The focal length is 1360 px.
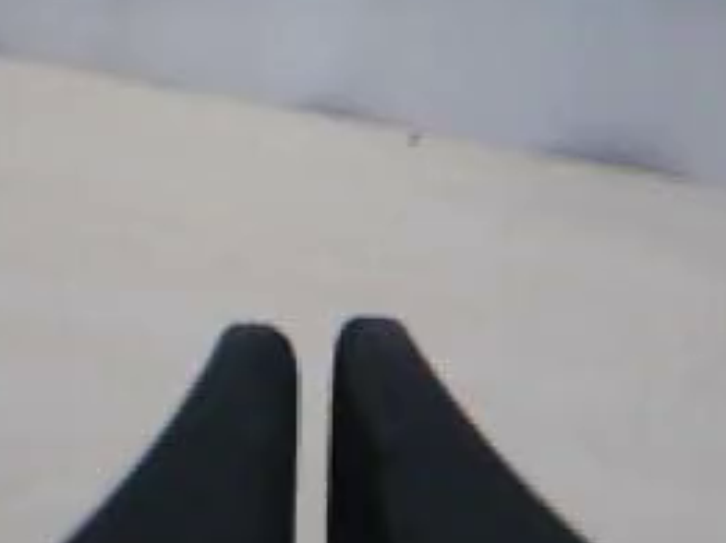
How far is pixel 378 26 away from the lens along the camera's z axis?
28.02 inches

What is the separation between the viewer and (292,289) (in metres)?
0.577

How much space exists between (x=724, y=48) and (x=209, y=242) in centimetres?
31.0

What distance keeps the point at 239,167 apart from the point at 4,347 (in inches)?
7.79

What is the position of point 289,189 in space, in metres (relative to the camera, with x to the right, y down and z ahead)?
(-0.035, -0.039, 0.654)

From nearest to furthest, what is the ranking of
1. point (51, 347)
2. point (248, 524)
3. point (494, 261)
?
1. point (248, 524)
2. point (51, 347)
3. point (494, 261)

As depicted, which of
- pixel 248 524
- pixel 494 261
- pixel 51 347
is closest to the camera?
pixel 248 524

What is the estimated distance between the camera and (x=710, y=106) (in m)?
0.750

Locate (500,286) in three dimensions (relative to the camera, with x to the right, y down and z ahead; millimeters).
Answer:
(61, 6, 622)

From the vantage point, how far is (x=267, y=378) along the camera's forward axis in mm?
114

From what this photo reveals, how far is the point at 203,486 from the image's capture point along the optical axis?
0.092 m

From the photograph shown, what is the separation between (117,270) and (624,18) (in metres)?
0.316

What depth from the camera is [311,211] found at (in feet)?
2.093

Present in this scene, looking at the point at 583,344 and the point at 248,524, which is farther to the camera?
the point at 583,344

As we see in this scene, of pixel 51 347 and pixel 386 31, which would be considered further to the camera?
pixel 386 31

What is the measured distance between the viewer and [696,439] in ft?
1.823

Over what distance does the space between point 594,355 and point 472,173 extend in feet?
0.527

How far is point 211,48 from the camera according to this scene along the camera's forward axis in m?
0.714

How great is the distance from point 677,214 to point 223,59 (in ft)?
0.832

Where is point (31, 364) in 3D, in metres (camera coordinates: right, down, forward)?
(-0.118, 0.033, 0.490)

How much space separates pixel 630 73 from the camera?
735 mm
